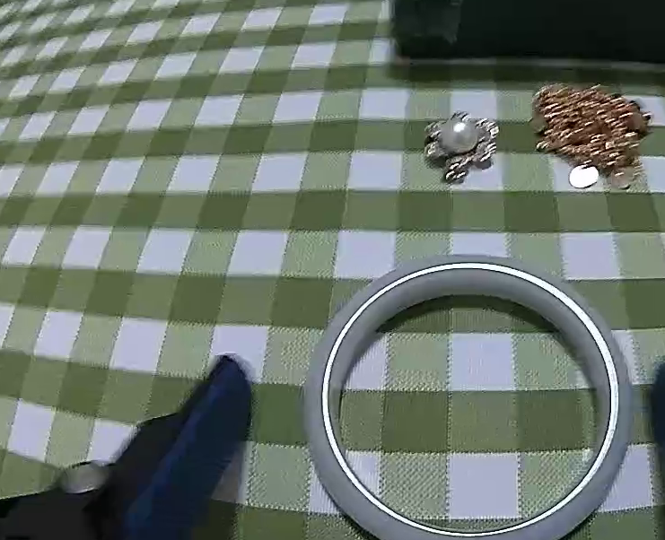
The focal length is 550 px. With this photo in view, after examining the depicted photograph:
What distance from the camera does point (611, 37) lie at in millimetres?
158

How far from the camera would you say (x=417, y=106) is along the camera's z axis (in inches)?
6.59

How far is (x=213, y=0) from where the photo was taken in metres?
0.228

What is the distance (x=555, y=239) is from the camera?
0.435ft

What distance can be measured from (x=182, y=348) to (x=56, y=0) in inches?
9.92

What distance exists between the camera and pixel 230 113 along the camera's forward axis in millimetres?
180

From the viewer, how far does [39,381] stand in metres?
0.136

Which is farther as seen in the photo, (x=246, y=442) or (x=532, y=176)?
(x=532, y=176)

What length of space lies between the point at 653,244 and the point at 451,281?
0.056m

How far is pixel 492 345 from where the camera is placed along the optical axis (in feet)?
0.397

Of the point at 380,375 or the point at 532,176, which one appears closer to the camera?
the point at 380,375

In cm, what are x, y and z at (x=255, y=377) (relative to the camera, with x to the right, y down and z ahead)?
(-1.9, 2.5, 12.7)

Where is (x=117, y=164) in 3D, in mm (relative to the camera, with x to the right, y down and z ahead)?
(-74, -33, 176)

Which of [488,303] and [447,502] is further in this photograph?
[488,303]

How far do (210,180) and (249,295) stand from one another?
0.144 ft

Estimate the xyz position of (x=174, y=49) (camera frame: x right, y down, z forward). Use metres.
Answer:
(-0.068, -0.087, 0.209)

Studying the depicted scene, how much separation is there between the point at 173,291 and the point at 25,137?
4.50 inches

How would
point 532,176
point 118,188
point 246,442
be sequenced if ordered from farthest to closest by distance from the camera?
point 118,188 > point 532,176 > point 246,442

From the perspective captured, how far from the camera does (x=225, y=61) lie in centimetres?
19.7

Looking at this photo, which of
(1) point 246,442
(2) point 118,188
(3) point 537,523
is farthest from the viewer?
(2) point 118,188

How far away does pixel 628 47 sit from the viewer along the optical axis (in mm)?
160

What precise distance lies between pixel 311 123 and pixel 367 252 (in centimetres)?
5.3
